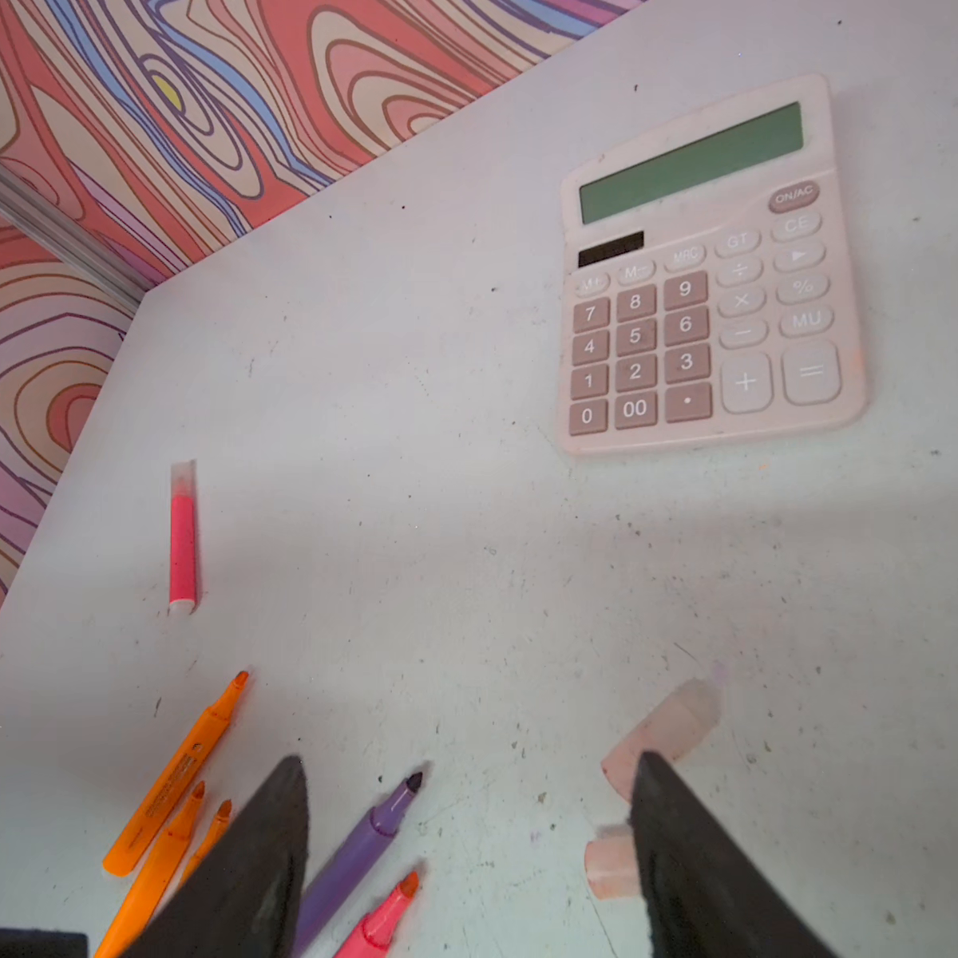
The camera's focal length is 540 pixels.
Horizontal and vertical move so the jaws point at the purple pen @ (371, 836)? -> left by 3.4 centimetres; down by 13.4 centimetres
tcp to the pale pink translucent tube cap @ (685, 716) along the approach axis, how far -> around 7.1 centimetres
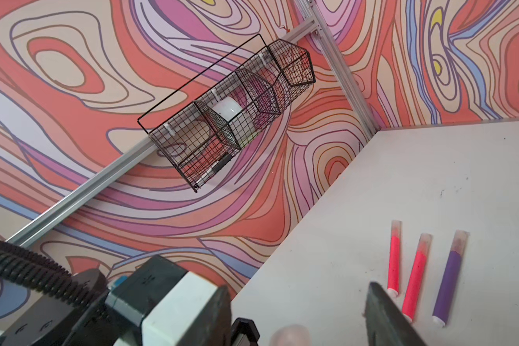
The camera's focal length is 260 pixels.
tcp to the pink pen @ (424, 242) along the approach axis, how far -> around 24.4 centimetres
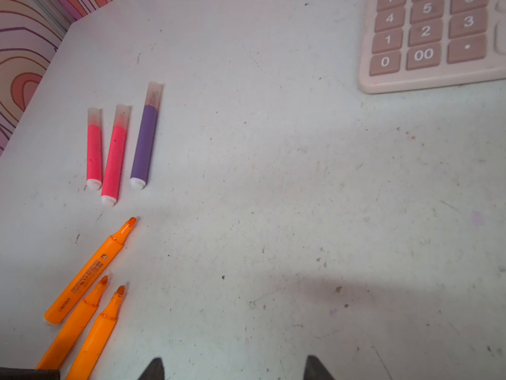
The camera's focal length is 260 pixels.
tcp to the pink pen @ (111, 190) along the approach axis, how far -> around 20.0 centimetres
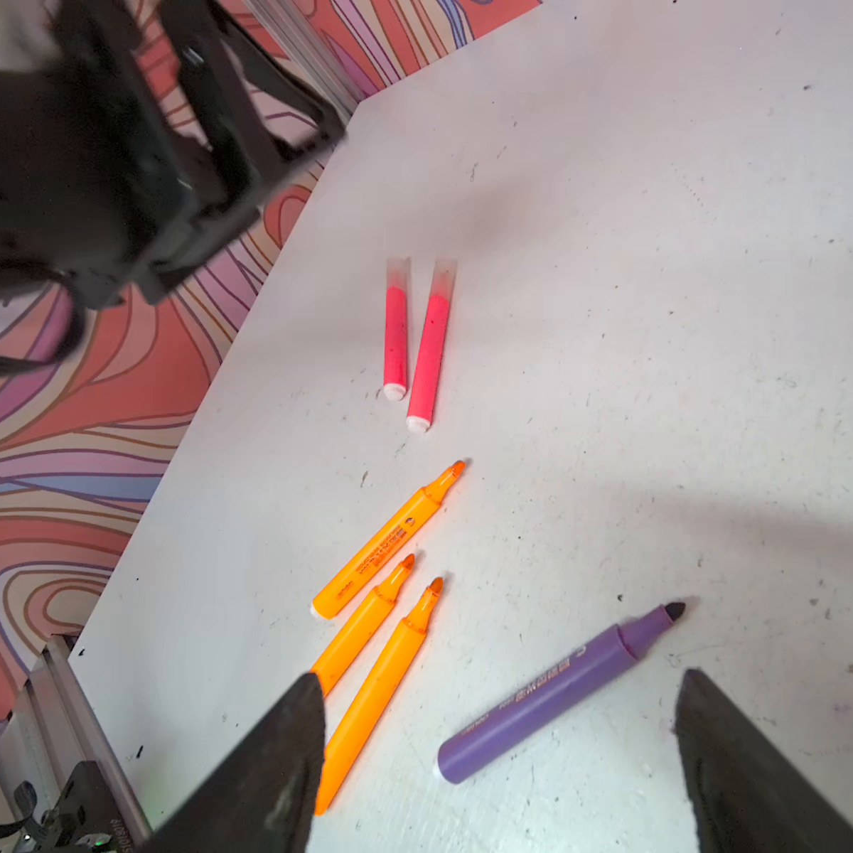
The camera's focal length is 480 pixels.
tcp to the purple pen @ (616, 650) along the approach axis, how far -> around 6.2 centimetres
